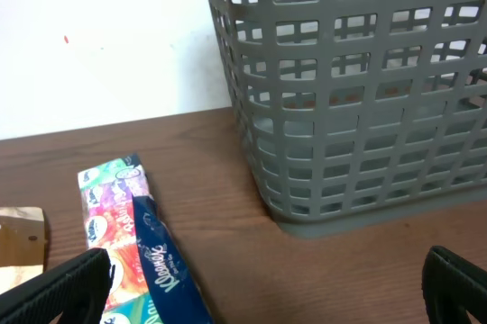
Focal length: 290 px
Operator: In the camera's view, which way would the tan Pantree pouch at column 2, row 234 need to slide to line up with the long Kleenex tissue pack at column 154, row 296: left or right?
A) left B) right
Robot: B
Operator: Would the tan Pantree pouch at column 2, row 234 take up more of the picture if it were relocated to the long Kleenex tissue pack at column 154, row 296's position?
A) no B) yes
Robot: B
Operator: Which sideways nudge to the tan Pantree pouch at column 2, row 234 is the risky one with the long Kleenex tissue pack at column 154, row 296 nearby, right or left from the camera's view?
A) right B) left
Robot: A
